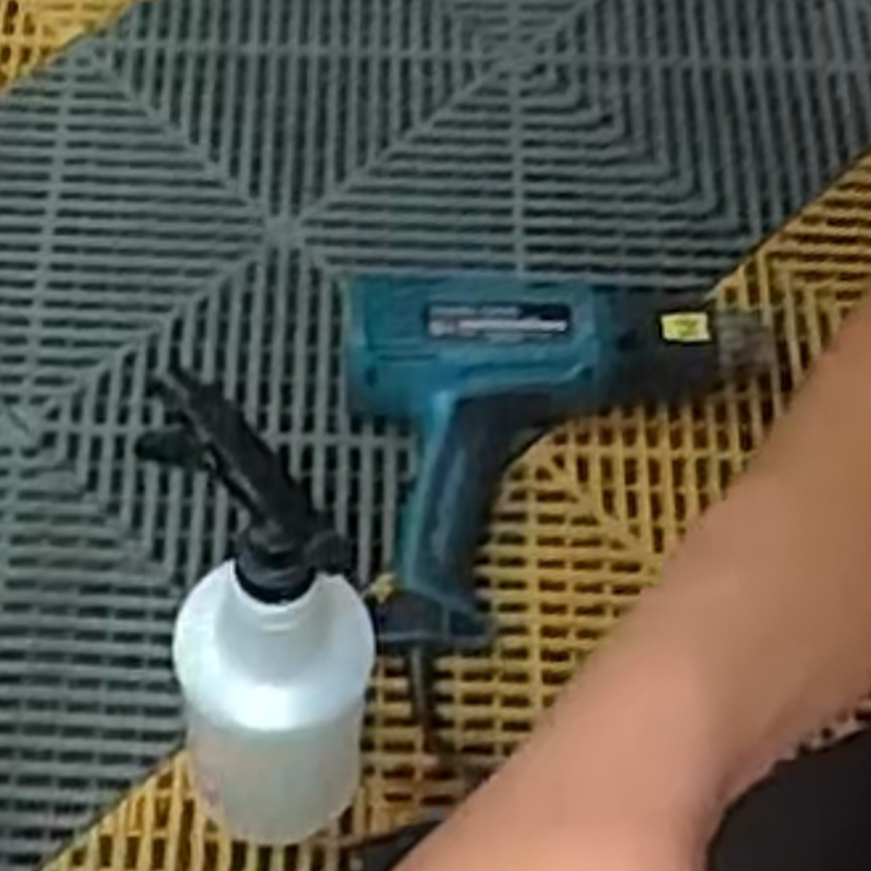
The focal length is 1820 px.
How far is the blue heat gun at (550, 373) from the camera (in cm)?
96.3
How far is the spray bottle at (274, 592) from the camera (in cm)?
78.1
